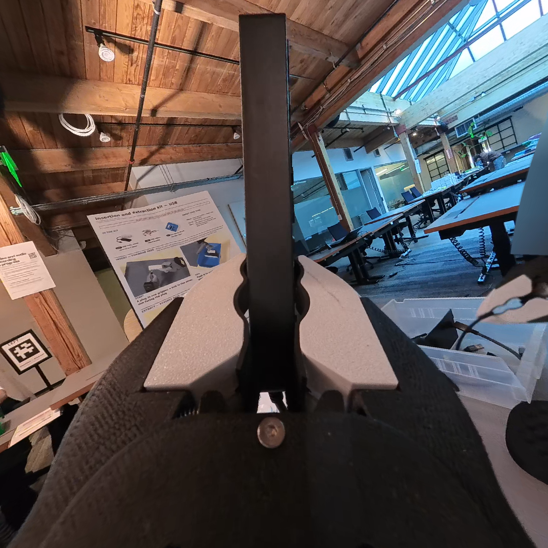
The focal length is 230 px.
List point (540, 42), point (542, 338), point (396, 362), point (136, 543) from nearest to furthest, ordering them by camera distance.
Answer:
point (136, 543) → point (396, 362) → point (542, 338) → point (540, 42)

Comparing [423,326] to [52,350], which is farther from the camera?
[52,350]

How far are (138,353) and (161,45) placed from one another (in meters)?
3.515

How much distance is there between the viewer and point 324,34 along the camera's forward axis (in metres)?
3.115

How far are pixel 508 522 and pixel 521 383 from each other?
1.527 ft

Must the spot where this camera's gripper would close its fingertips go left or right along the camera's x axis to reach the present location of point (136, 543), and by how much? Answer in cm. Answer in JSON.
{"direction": "left", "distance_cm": 2.1}

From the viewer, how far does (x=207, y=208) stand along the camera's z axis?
61.5 cm

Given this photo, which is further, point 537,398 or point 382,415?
point 537,398

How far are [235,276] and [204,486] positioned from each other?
7.3 centimetres

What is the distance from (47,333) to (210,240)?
7.643 feet

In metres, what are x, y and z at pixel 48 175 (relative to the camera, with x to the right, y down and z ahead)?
(-3.571, -1.560, 3.648)

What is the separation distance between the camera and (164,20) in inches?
86.63

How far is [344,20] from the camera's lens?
119.59 inches

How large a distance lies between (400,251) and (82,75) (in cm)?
483.1

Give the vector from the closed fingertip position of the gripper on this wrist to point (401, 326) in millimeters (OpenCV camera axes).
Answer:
(371, 162, 524)

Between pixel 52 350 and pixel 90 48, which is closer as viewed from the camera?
pixel 52 350

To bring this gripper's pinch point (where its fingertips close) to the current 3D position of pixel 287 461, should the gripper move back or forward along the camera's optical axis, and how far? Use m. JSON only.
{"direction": "back", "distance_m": 0.098}

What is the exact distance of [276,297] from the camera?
0.103 metres

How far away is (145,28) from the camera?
2199mm

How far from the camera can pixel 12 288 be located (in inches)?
73.98

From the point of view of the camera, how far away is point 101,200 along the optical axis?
12.247 ft

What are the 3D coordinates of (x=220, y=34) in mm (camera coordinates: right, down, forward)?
(-593, -2657, 2547)

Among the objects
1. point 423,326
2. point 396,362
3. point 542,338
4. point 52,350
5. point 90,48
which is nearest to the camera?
point 396,362

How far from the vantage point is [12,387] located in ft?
6.270

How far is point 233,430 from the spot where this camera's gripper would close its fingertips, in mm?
104

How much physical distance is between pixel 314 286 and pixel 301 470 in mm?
65

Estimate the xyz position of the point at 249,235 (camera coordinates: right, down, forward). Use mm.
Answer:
(-11, -17, 102)
